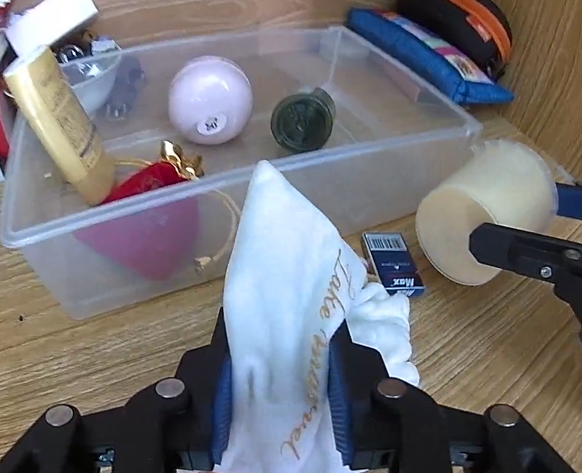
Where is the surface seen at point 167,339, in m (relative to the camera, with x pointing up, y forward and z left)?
(-0.051, 0.173, 0.061)

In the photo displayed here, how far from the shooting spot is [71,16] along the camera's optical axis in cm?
20.6

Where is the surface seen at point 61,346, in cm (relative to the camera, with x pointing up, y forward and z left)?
(-5.7, 15.8, 11.6)

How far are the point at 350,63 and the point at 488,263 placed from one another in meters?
0.22

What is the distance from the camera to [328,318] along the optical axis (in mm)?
108

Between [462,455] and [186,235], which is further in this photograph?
[186,235]

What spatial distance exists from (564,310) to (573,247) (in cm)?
14.0

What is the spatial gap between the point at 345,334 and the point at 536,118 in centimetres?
41.4

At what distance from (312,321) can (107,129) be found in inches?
9.76

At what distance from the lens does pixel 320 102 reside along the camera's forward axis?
0.745ft

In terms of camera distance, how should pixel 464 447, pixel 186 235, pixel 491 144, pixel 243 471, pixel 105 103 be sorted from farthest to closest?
pixel 105 103
pixel 491 144
pixel 186 235
pixel 243 471
pixel 464 447

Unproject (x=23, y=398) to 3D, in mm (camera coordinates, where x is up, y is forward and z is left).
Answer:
(-81, 135, 130)

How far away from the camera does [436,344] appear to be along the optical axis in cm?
19.0

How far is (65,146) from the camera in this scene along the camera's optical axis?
0.17 m

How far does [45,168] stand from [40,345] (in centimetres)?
10.2

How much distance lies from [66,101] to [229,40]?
13.2 centimetres

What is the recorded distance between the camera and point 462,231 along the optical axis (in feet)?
0.54

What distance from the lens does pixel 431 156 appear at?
0.663 feet

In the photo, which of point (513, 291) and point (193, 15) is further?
point (193, 15)

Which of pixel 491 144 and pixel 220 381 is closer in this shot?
pixel 220 381

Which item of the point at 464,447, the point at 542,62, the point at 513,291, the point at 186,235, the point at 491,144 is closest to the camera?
the point at 464,447

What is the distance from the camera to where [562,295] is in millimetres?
116

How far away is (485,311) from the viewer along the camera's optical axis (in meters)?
0.21
